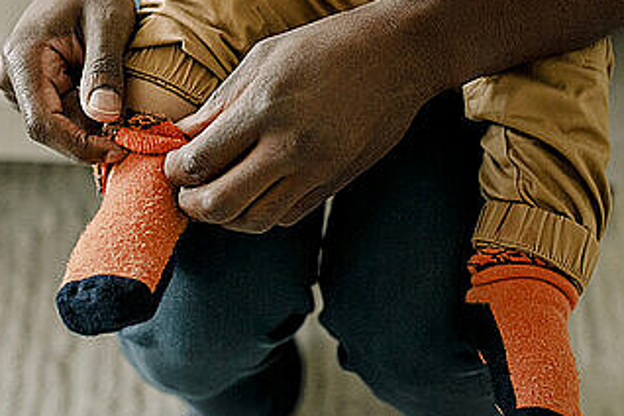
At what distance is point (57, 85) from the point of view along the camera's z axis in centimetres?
79

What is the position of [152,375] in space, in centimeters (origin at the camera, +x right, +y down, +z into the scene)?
(-13, 13, 91)

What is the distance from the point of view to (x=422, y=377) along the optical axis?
844mm

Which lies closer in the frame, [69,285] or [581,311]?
[69,285]

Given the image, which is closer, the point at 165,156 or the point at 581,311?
the point at 165,156

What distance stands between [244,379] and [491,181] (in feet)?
1.07

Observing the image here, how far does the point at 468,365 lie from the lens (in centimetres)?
83

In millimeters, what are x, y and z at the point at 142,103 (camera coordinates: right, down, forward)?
(-116, -72, 775)

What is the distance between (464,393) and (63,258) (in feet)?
1.91

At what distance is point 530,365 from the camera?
2.35 ft

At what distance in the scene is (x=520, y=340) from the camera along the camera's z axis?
722 mm

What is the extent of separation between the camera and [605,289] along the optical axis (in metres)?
1.24

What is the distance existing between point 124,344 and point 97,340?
330 mm

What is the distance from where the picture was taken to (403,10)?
749mm

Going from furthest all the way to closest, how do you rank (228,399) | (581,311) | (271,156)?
1. (581,311)
2. (228,399)
3. (271,156)

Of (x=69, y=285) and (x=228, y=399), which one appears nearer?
(x=69, y=285)

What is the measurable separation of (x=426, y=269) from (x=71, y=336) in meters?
0.55

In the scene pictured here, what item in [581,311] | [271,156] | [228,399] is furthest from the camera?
[581,311]

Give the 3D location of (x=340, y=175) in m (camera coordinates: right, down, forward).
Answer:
(0.02, -0.02, 0.75)

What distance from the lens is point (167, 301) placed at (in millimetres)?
822

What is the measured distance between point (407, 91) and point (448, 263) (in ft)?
0.44

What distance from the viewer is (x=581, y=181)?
77 cm

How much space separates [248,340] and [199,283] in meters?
0.06
